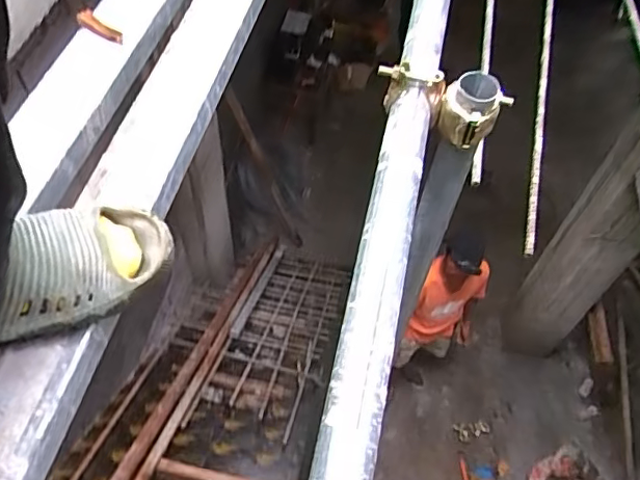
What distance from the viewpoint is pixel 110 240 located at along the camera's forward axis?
520 millimetres

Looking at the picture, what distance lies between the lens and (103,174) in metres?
0.600

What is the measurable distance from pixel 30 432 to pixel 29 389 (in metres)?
0.037

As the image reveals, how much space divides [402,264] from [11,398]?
0.346 metres

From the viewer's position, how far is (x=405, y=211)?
1.866 ft

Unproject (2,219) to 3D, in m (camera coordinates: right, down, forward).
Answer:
(-0.187, -0.012, 0.345)

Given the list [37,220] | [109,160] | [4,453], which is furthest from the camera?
[109,160]

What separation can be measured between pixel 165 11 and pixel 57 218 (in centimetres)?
39.9

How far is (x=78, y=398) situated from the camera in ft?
1.647

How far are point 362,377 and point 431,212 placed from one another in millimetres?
400

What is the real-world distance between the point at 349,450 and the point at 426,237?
472 mm

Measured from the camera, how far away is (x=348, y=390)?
18.43 inches

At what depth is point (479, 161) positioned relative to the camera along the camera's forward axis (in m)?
1.200

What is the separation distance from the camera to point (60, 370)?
1.586 ft

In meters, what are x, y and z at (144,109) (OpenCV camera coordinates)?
(-0.212, -0.158, 0.710)

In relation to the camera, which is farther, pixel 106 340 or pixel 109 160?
pixel 109 160

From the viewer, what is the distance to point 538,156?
135.4 cm

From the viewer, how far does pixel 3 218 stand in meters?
0.347

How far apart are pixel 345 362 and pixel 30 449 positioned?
25.1 centimetres

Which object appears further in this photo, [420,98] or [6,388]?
[420,98]

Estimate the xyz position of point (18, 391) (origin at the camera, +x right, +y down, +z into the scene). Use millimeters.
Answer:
(-243, 122, 472)

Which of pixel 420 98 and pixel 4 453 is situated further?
pixel 420 98

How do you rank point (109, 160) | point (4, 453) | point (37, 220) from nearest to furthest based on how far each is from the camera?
point (4, 453) < point (37, 220) < point (109, 160)
